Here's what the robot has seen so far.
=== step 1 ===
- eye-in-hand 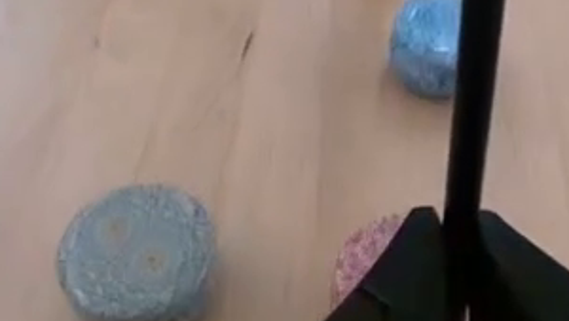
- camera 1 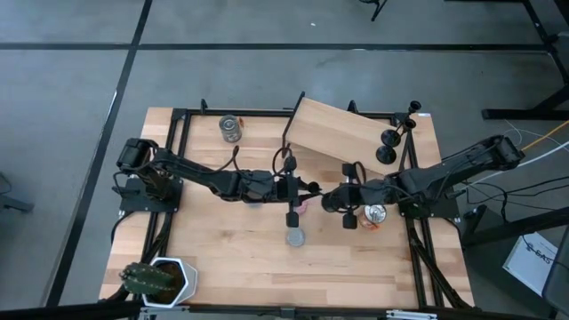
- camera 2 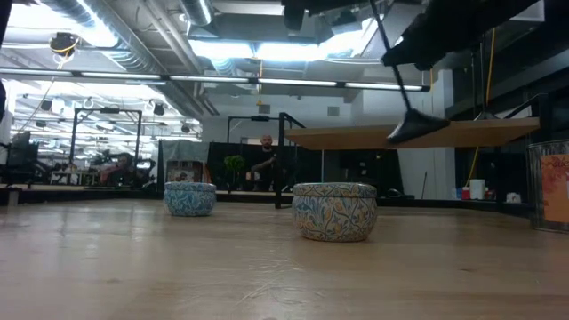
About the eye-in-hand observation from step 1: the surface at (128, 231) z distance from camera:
27.4 cm.
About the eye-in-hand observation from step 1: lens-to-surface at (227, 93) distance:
37.1 cm.
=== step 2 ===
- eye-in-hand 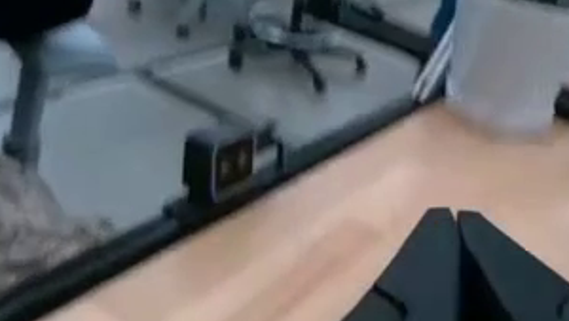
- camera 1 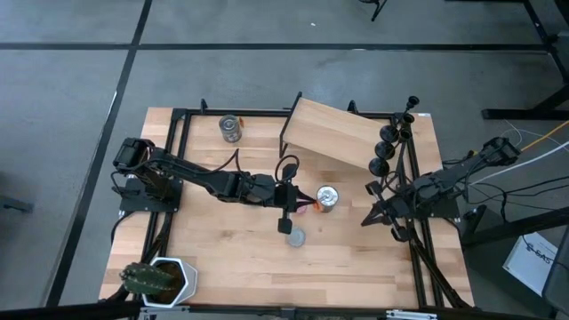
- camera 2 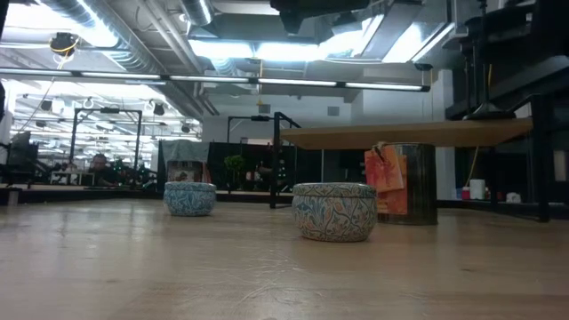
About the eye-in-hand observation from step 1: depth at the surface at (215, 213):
32.4 cm.
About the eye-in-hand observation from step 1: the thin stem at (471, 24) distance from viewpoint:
8.2 cm.
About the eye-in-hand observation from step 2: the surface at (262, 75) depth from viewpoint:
275.3 cm.
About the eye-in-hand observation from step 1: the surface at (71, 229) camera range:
27.6 cm.
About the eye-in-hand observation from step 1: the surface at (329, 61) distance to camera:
38.7 cm.
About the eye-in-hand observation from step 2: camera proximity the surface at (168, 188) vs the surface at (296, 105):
The surface at (168, 188).
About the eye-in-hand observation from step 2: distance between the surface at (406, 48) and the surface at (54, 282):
56.3 cm.
